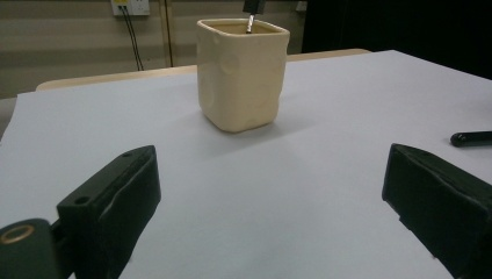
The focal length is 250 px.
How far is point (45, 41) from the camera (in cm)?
112.8
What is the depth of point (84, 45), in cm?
120.9
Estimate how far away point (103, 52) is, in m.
1.268
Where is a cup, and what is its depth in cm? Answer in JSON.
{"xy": [241, 58], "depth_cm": 23.7}
